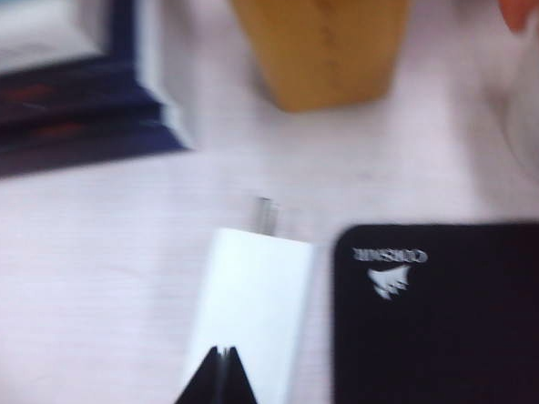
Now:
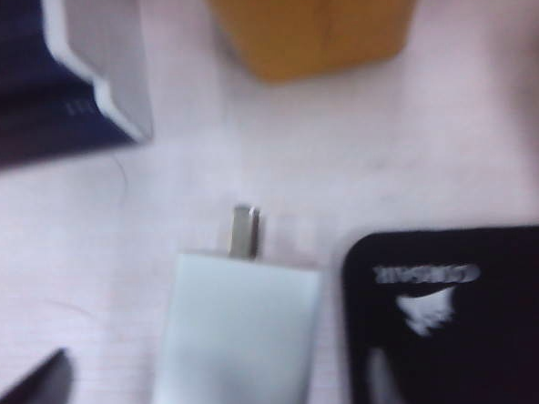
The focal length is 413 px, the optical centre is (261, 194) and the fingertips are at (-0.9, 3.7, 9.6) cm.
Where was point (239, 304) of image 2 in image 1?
[258, 263]
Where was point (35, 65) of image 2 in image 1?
[130, 91]
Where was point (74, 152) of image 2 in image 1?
[141, 154]
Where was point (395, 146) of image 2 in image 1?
[377, 163]
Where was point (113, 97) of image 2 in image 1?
[182, 118]
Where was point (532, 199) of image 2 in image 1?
[472, 206]
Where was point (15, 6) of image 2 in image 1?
[124, 50]
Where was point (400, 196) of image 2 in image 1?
[377, 199]
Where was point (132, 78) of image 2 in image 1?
[191, 103]
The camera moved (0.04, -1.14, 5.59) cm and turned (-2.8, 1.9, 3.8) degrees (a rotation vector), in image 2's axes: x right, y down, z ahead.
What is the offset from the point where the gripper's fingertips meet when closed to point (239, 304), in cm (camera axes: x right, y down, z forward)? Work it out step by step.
Match in image 1: (258, 263)
Lens distortion: small
With the camera's turn undone = (258, 263) rotated by (2.8, -1.9, -3.8) degrees = (248, 243)
Parallax in y = 243 - 304 = -61 px
Pixels from centre = 243 - 194 = 49 px
Depth = (focal length * move down - pixels from centre * move ahead) / parallax = (413 * (-1.14) - 49 * 5.59) / (-61) = (-470.82 - 273.91) / (-61) = -744.73 / (-61) = 12.2 cm
Right of the camera = (x - centre x) * depth / focal length = (239 - 261) * 12.2 / 413 = -0.6 cm
Down from the camera = (y - centre y) * depth / focal length = (304 - 194) * 12.2 / 413 = 3.2 cm
From the fingertips = (right, down, depth) - fingertips = (-0.6, 3.2, 12.2) - (-0.9, 3.7, 9.6) = (0.3, -0.5, 2.6) cm
Between the fingers? no
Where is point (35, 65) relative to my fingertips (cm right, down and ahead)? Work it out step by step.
Match in image 1: (130, 91)
Lens distortion: small
With the camera's turn undone = (130, 91) rotated by (2.8, -1.9, -3.8) degrees = (106, 78)
Parallax in x = 106 - 35 = 71 px
Pixels from centre = 106 - 261 = -155 px
Depth = (focal length * move right - pixels from centre * move ahead) / parallax = (413 * 0.04 - (-155) * 5.59) / 71 = (16.52 - (-866.45)) / 71 = 882.97 / 71 = 12.4 cm
Right of the camera = (x - centre x) * depth / focal length = (35 - 261) * 12.4 / 413 = -6.8 cm
Down from the camera = (y - centre y) * depth / focal length = (65 - 194) * 12.4 / 413 = -3.9 cm
From the fingertips = (right, down, depth) - fingertips = (-6.8, -3.9, 12.4) - (-0.9, 3.7, 9.6) = (-5.9, -7.6, 2.8) cm
Between the fingers? no
